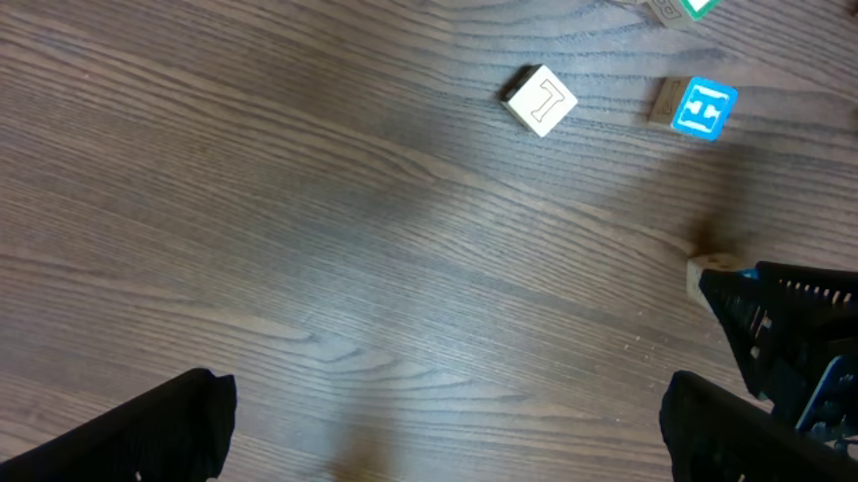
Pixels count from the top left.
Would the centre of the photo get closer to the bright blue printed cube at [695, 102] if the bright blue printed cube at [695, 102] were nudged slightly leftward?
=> yes
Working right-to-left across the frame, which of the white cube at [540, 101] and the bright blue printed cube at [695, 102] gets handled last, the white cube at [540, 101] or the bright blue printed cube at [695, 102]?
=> the white cube
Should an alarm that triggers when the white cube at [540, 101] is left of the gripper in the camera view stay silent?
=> yes
